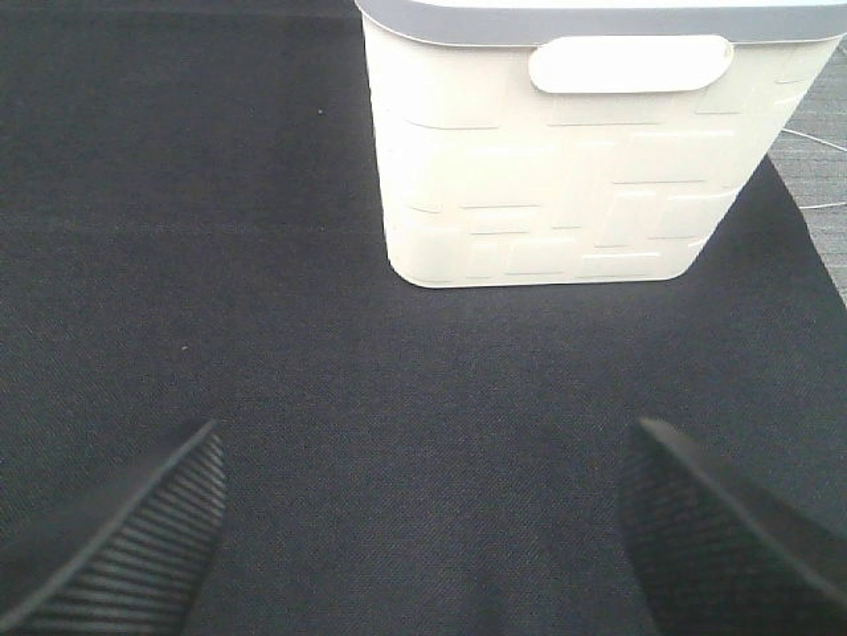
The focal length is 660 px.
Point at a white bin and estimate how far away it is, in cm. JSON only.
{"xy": [556, 199], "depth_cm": 35.0}
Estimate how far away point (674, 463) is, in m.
0.095
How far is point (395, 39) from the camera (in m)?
0.273
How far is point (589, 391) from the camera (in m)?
0.374
